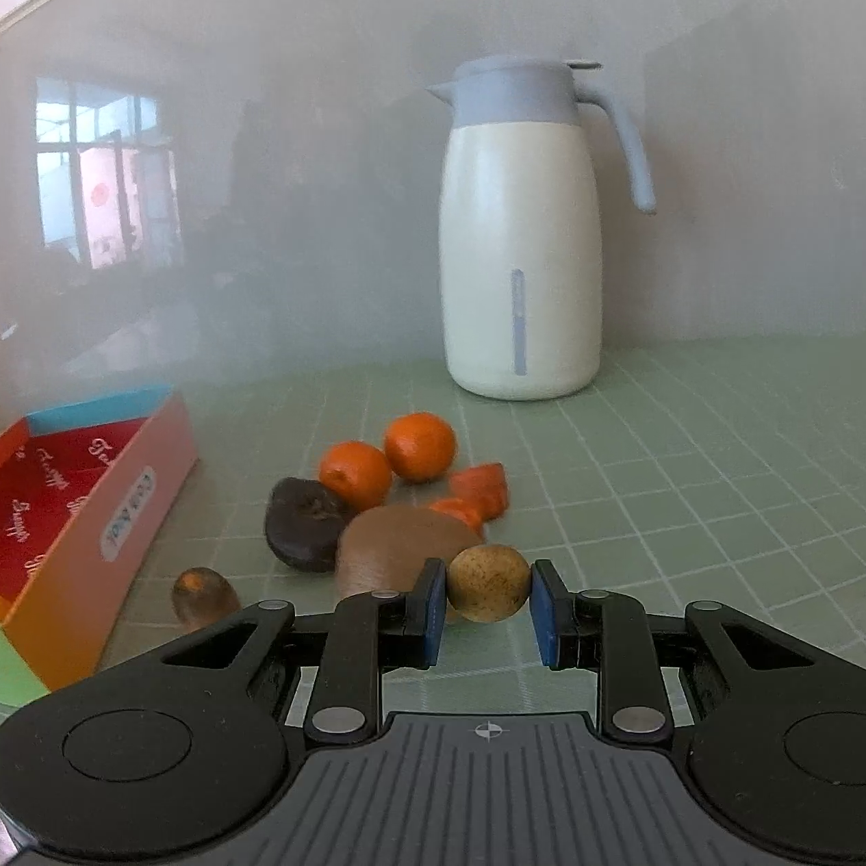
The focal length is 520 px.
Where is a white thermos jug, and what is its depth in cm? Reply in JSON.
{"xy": [522, 250], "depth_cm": 33.6}
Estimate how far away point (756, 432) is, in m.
0.333
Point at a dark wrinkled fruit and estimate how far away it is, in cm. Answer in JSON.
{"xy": [303, 524], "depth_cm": 22.7}
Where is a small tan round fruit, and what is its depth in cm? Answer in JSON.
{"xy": [488, 582], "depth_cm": 12.8}
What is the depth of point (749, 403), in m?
0.372
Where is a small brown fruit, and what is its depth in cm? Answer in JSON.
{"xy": [204, 596], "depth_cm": 18.6}
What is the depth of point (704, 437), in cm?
33.0
